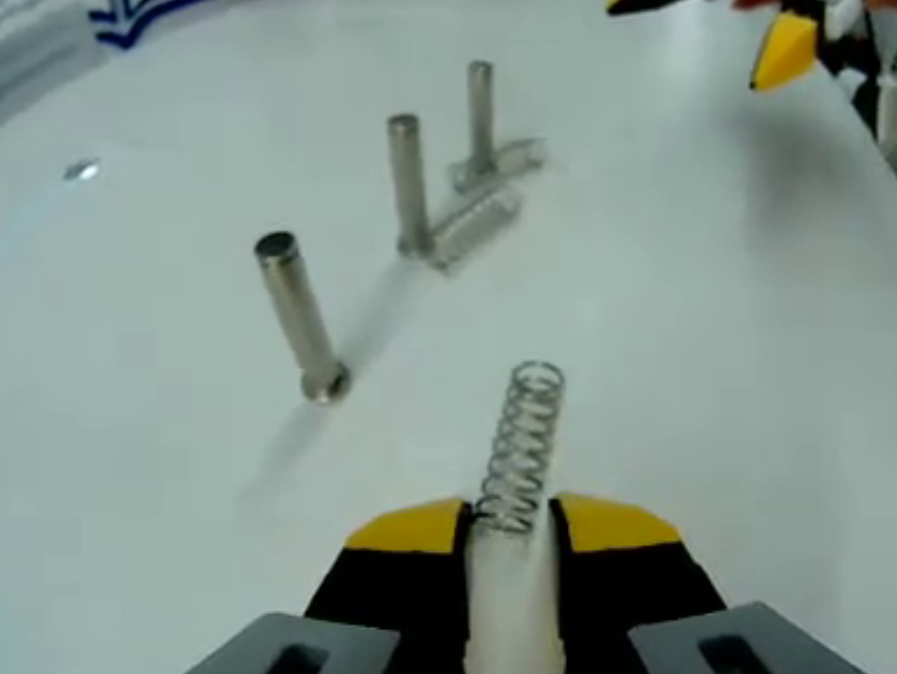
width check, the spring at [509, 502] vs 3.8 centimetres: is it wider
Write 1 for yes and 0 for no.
0

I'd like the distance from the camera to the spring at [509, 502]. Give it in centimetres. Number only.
12.3

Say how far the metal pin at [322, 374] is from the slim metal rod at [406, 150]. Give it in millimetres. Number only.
85

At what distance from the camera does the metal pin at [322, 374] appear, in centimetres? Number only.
14.0

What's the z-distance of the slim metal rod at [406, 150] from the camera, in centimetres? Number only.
17.5

